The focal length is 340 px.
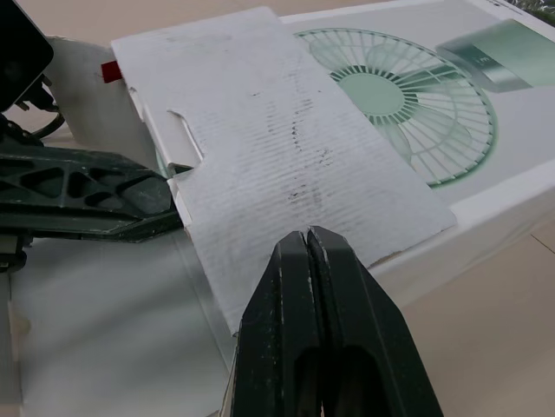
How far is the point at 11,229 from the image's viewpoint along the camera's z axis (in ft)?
0.316

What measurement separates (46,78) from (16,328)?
4.33 inches

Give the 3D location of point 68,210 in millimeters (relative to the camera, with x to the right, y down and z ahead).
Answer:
(-62, 0, 99)

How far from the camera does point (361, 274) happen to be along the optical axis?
0.237 ft

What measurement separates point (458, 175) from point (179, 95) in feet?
0.348

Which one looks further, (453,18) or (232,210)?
(453,18)

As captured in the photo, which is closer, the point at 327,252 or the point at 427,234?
the point at 327,252

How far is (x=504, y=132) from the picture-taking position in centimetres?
13.2

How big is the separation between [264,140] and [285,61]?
44 millimetres

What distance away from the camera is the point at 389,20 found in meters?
0.171

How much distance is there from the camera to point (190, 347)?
0.146 m

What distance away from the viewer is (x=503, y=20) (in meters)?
0.182

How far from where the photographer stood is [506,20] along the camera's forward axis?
182 mm

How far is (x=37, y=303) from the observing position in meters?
0.151

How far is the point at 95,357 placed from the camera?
14.0cm

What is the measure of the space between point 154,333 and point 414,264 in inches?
4.41

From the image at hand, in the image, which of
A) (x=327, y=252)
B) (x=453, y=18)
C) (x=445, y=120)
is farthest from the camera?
(x=453, y=18)

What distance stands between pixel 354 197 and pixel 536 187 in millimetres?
68

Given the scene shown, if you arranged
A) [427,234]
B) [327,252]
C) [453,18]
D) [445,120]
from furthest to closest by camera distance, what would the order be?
[453,18], [445,120], [427,234], [327,252]

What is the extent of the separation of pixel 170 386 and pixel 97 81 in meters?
0.137

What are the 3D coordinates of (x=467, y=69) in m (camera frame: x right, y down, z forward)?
(0.087, -0.065, 0.154)

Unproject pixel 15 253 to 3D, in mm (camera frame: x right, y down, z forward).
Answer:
(-81, 13, 102)
